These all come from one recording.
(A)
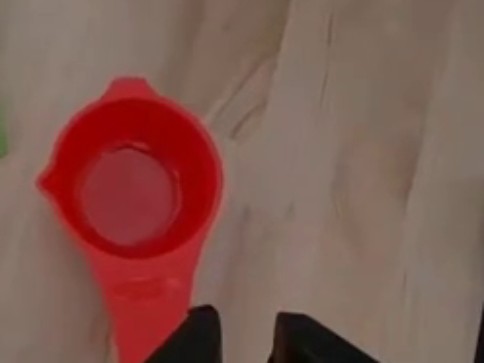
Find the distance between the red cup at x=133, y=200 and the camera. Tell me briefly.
Approximately 31.3 cm.
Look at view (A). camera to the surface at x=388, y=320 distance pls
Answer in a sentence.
It's roughly 34.5 cm from the lens.
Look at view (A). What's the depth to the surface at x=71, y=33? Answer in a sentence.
The depth is 33.0 cm.
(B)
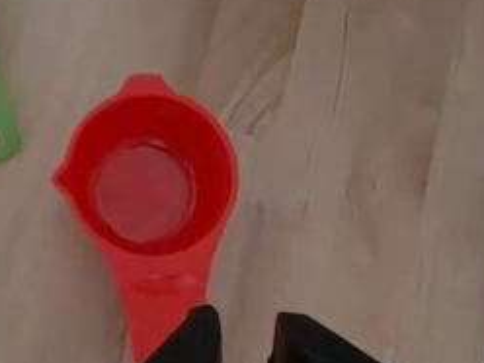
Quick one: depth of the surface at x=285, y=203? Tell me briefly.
About 34.0 cm from the camera.
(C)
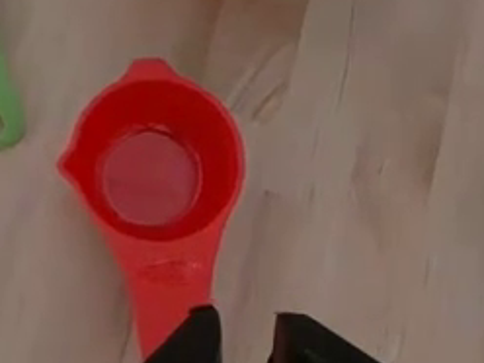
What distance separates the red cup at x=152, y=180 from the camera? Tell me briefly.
31.3 cm or so.
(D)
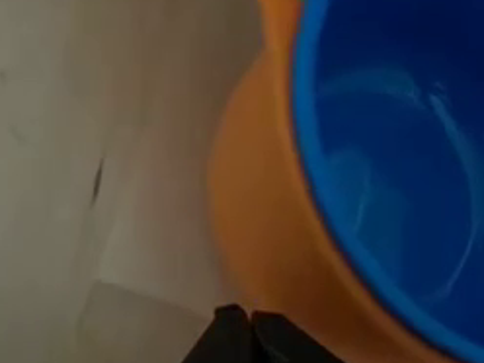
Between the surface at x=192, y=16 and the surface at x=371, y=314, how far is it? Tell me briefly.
Roughly 9.5 cm.
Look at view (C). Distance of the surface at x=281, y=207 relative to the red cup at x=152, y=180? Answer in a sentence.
My estimate is 7.0 cm.
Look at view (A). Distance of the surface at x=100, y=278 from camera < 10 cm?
No
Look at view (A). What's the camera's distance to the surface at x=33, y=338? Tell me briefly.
Somewhere near 29.2 cm.
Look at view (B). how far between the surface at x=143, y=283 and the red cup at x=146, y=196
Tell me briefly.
Somewhere around 6.0 cm.
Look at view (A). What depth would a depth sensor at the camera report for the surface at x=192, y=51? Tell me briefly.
Depth: 34.7 cm.
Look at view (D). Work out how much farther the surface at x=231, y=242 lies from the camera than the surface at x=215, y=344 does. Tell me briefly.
Around 3.7 cm, I think.
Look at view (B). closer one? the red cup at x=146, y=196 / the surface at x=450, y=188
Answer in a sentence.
The red cup at x=146, y=196 is closer.
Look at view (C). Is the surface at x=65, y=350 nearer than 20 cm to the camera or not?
No
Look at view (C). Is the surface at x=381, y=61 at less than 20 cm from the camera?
No
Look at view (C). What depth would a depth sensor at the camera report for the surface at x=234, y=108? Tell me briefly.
Looks like 33.9 cm.
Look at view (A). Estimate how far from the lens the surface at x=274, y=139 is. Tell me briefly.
Depth: 34.9 cm.
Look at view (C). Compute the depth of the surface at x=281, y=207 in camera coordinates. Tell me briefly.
33.5 cm or so.
